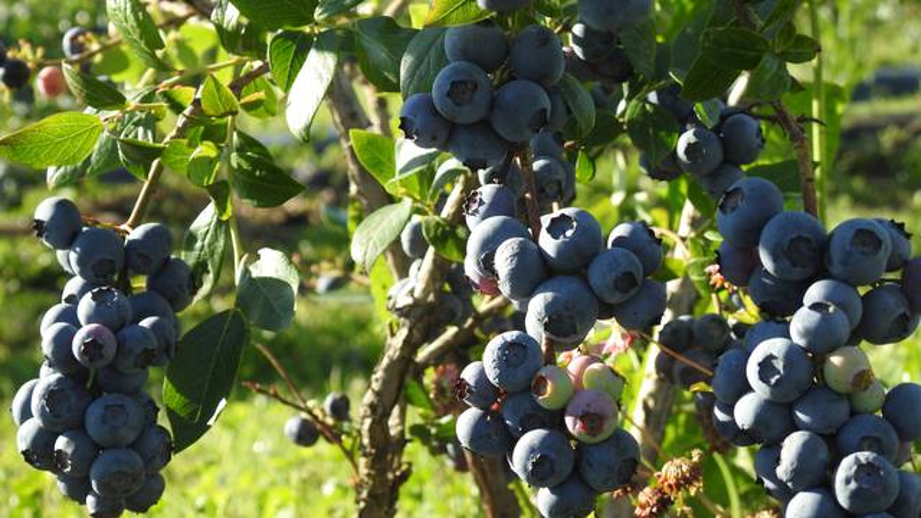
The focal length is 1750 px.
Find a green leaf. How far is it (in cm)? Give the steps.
Location: (203, 376)
Edge pixels: (174, 449), (230, 310)
Apparent size = sqrt((230 - 174)^2 + (449 - 310)^2) = 150 px
True size ≈ 4.1 cm
Distance = focal length * true size / apparent size = 1750 * 4.1 / 150 = 47.8 cm
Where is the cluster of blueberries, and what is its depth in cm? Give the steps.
Location: (707, 144)
Edge pixels: (648, 100), (757, 158)
Apparent size = sqrt((757 - 648)^2 + (158 - 100)^2) = 123 px
True size ≈ 3.4 cm
Distance = focal length * true size / apparent size = 1750 * 3.4 / 123 = 48.4 cm
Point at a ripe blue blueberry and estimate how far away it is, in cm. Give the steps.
Location: (747, 210)
Edge pixels: (726, 239), (769, 182)
Apparent size = sqrt((769 - 726)^2 + (239 - 182)^2) = 71 px
True size ≈ 1.7 cm
Distance = focal length * true size / apparent size = 1750 * 1.7 / 71 = 41.9 cm
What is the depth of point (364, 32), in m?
0.464
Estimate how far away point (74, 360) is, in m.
0.461
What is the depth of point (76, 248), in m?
0.464
